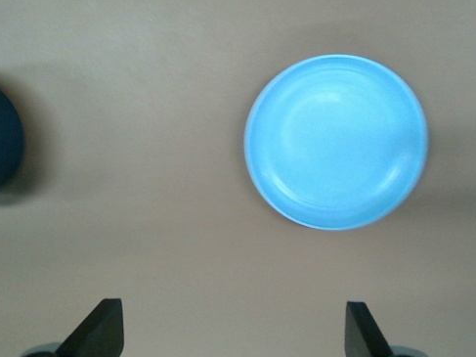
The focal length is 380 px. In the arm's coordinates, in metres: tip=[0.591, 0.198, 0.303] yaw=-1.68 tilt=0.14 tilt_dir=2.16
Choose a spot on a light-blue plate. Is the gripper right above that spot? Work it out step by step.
Light-blue plate: pixel (336, 129)
Going straight down, the gripper lands at: (277, 169)
Offset right in the picture ≈ 0.068 m
Offset up in the picture ≈ 0.048 m
Picture right, in the arm's axes = (cos(yaw), sin(yaw)) = (cos(-1.68), sin(-1.68)) = (-0.109, -0.994)
Picture up, in the arm's axes = (-sin(yaw), cos(yaw)) = (0.994, -0.109)
Move = offset right * picture right + offset up * picture up = 0.068 * (-0.109, -0.994) + 0.048 * (0.994, -0.109) = (0.040, -0.073) m
New position = tip + move = (0.591, 0.198) + (0.040, -0.073) = (0.631, 0.125) m
Distance to move = sqrt(0.040^2 + (-0.073)^2) = 0.083 m
Lined up (within 0.02 m)? 0.083 >= 0.02, so no
